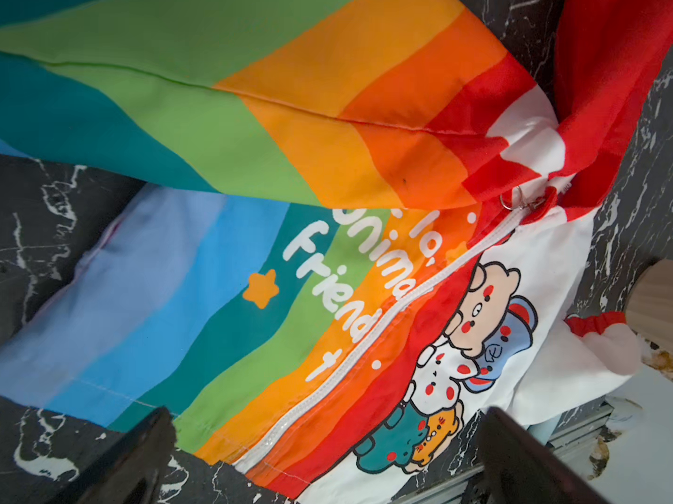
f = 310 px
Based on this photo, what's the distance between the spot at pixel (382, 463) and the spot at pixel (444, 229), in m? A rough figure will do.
0.22 meters
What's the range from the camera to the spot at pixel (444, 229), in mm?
235 millimeters
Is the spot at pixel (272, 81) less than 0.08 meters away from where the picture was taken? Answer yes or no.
no
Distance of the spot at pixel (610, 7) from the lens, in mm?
194 millimeters
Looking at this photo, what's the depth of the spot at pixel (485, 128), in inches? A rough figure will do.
8 inches
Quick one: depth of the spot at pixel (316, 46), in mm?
147 millimeters
